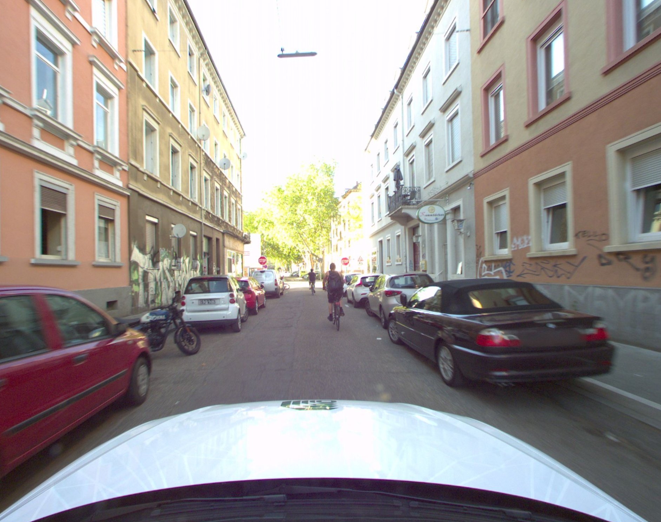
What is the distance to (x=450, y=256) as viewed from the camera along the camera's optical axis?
1407 centimetres

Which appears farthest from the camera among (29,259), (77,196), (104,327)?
(77,196)

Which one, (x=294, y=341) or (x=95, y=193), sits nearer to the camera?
(x=294, y=341)

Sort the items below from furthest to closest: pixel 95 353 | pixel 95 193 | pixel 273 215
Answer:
pixel 273 215
pixel 95 193
pixel 95 353

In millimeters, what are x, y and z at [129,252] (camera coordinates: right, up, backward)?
(-7003, 282, -11295)

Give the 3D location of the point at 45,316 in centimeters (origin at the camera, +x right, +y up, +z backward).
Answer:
(-227, -44, -253)

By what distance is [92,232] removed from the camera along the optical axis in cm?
935

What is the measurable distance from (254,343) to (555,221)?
797 centimetres

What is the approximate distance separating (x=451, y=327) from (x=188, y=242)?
1565 cm

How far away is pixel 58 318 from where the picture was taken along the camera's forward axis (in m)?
2.70

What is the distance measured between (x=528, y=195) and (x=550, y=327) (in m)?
6.32

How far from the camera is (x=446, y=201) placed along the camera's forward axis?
1438 cm

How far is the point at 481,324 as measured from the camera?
405cm

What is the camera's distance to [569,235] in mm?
7908

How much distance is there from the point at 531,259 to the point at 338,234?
208 ft

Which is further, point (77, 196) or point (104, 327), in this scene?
point (77, 196)

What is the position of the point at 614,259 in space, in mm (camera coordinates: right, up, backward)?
(5248, 17, -6809)

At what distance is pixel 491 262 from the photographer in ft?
36.1

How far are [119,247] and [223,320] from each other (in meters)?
5.04

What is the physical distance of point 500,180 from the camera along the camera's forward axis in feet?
34.5

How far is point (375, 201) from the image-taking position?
2881 centimetres

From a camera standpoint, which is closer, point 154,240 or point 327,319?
point 327,319

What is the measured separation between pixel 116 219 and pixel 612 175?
12.7 metres
